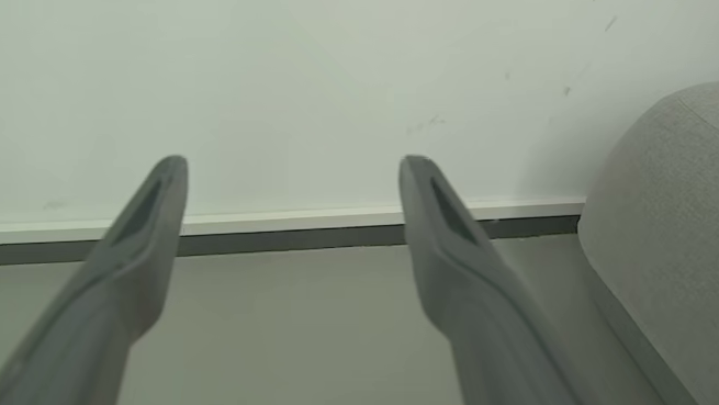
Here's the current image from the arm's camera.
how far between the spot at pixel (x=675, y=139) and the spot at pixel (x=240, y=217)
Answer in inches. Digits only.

20

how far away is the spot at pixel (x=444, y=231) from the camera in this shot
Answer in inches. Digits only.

4

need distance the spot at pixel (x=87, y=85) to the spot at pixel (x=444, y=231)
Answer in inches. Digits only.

23

